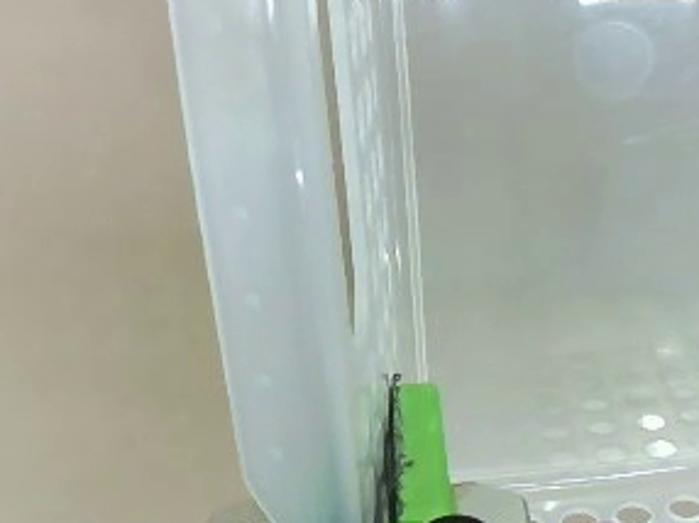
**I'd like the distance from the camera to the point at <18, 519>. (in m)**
Approximately 0.275 m.

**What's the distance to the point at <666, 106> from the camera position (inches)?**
Approximately 7.0 in.

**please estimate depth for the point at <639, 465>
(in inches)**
Approximately 8.7 in.

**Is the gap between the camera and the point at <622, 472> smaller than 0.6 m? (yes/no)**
Yes.

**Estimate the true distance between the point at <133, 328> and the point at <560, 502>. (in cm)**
Approximately 12.1 cm.

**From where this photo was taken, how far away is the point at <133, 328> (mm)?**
Approximately 233 mm.

